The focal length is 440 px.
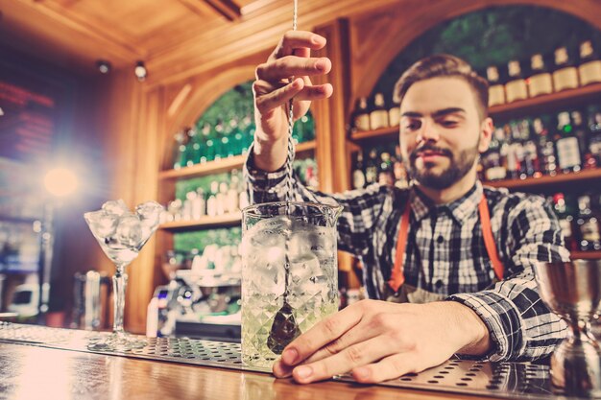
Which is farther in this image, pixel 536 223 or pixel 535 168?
pixel 535 168

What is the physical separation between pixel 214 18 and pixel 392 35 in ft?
4.25

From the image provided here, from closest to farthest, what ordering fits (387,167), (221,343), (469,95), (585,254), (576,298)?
(576,298) → (221,343) → (469,95) → (585,254) → (387,167)

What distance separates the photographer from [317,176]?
2.77 m

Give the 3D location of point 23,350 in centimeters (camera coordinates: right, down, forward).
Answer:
(-51, 28, 82)

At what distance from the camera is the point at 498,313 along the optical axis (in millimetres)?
718

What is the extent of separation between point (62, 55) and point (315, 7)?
2.16 meters

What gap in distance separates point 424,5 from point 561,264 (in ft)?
8.02

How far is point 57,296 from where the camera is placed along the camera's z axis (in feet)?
11.9

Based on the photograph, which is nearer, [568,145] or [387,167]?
[568,145]

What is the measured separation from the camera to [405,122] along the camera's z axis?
66.9 inches

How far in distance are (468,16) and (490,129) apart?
1.23 meters

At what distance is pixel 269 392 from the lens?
0.48 metres

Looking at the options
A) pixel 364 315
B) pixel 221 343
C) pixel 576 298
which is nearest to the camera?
pixel 576 298

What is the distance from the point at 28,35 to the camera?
3322mm

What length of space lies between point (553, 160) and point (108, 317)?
3.02m

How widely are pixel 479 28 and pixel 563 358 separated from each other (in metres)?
2.55

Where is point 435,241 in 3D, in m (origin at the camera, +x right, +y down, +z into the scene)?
(0.47, 0.14, 1.54)

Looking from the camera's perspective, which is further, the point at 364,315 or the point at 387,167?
the point at 387,167

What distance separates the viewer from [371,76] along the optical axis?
8.95ft

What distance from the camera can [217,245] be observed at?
337 centimetres

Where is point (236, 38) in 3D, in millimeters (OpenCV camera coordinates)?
(-460, -1163, 3205)

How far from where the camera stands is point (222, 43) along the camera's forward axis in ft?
10.7
